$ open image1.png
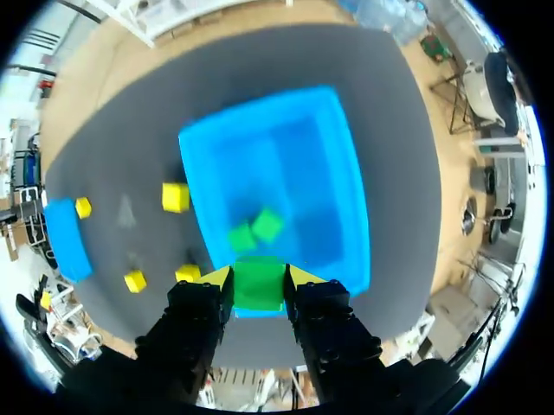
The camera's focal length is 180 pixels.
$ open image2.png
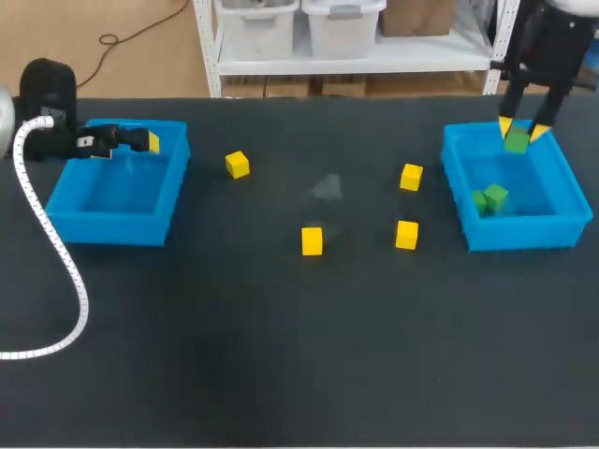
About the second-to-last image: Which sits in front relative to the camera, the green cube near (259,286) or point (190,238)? the green cube near (259,286)
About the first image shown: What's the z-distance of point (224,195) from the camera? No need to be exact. 24 centimeters
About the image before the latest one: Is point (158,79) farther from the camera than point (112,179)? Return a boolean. false
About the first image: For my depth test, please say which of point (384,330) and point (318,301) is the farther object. point (384,330)
